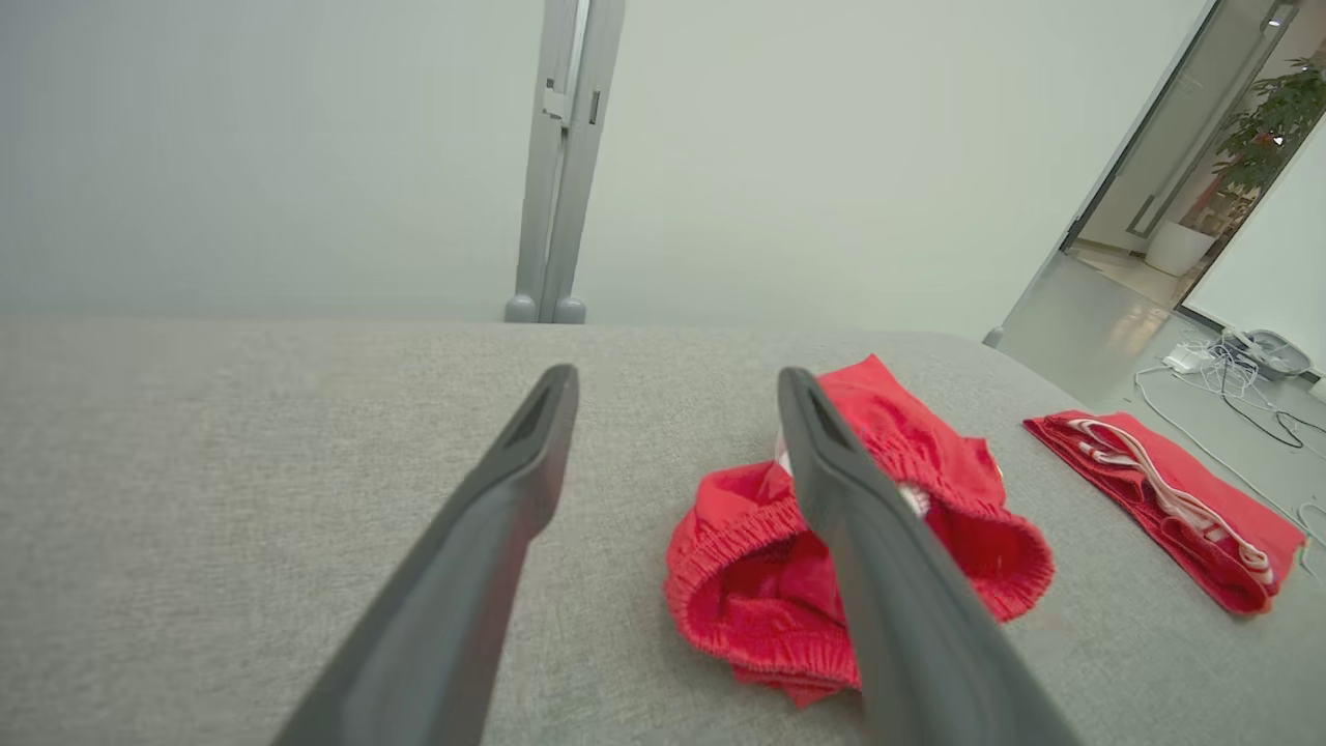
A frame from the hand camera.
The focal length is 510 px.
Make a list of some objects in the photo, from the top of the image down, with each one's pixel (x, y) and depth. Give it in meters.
- folded red shorts: [1171, 488]; 0.351 m
- folded red shorts: [748, 584]; 0.198 m

